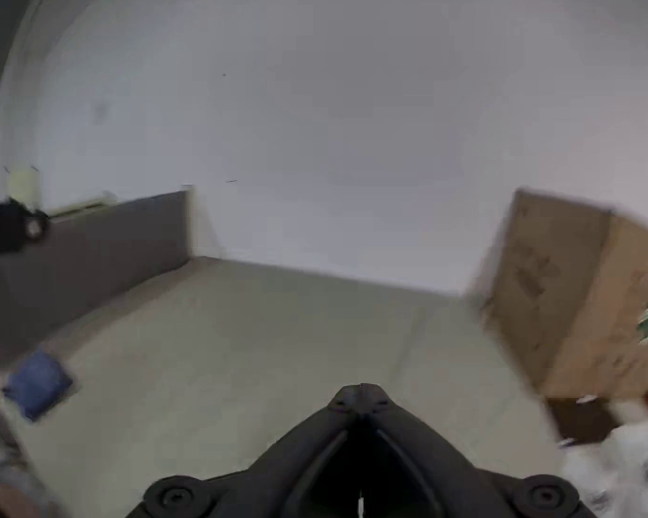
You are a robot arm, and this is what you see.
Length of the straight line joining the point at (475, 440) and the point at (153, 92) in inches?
Approximately 84.3 inches.
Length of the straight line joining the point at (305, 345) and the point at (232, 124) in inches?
Approximately 42.2 inches.
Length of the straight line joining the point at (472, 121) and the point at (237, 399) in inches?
Approximately 47.1 inches.
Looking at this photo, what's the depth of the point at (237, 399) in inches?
Approximately 20.6 inches.
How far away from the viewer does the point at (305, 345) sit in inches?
Approximately 28.8 inches.
